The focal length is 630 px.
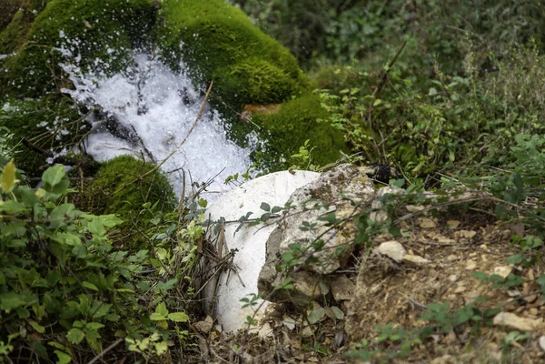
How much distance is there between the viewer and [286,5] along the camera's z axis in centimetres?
658

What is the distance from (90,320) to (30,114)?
6.89ft

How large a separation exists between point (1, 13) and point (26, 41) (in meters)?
0.43

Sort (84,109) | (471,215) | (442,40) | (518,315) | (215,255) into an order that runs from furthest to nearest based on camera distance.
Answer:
(442,40), (84,109), (215,255), (471,215), (518,315)

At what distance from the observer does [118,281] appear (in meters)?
2.65

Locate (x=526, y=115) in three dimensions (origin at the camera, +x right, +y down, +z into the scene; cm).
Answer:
(174, -46, 432)

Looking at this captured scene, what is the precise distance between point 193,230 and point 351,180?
775 mm

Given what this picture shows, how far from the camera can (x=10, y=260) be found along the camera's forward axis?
226cm

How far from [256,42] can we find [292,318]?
2394mm

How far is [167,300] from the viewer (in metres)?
2.81

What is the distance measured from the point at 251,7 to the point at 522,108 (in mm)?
3132

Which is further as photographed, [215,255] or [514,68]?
[514,68]

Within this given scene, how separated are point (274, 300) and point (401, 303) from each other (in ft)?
1.92

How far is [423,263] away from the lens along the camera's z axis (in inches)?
94.7

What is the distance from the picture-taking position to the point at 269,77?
169 inches

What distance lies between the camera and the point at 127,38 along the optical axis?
443 cm

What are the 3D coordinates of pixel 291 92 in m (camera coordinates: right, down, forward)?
(0.13, -0.62, 4.35)

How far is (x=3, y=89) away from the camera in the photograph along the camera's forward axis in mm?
4156

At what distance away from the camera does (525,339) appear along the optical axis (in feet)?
6.71

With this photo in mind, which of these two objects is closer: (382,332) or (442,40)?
(382,332)

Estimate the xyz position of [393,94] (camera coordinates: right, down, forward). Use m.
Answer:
(0.96, -0.70, 5.01)

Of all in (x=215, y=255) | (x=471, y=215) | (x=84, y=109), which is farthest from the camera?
(x=84, y=109)

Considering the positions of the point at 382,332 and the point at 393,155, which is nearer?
the point at 382,332
